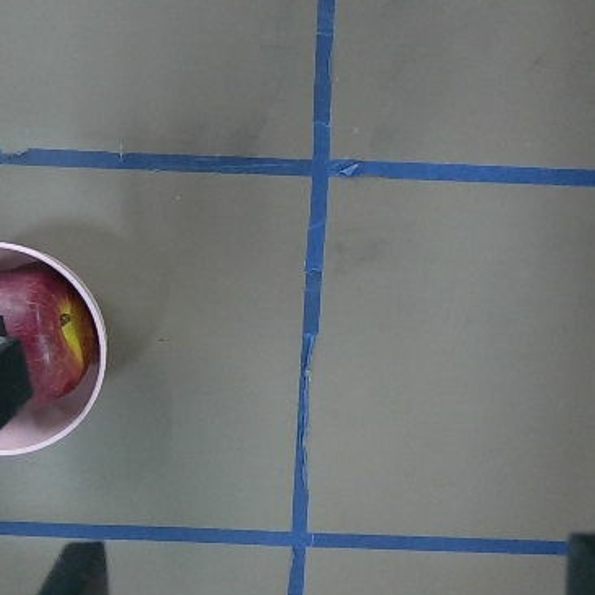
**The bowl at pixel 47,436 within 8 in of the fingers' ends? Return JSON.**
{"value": false}

